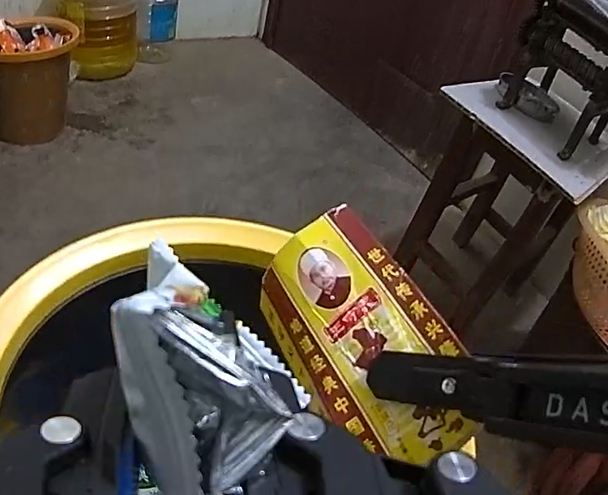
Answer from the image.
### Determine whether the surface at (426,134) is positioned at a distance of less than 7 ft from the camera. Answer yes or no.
Yes.

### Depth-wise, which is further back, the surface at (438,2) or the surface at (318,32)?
surface at (318,32)

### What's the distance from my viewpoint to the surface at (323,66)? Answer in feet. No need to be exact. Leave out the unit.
6

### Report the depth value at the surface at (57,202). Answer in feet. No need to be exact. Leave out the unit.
3

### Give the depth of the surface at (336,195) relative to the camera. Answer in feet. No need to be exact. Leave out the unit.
4

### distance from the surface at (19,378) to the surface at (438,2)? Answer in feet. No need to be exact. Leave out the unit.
4

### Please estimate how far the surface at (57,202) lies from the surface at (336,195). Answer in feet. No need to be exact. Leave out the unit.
2

